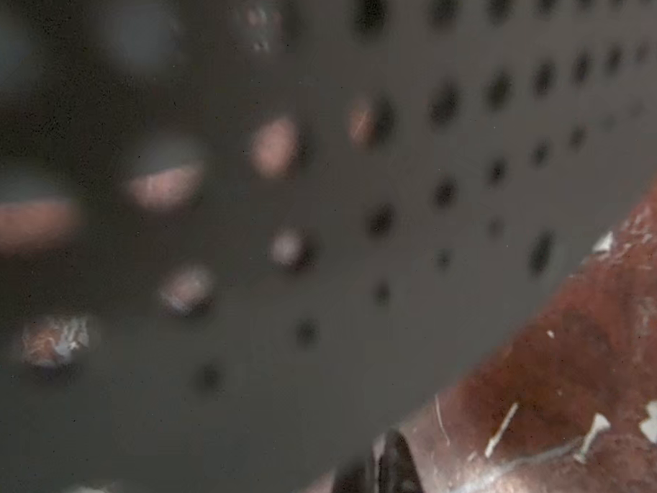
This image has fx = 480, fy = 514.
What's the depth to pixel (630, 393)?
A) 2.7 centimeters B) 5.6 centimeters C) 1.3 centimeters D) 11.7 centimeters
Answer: D
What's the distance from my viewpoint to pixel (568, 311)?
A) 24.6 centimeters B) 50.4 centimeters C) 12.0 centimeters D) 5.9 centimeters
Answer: C
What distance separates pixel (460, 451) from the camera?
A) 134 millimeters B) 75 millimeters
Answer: A
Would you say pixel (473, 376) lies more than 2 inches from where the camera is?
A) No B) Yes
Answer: B
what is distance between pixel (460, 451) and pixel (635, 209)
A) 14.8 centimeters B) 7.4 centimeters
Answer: B
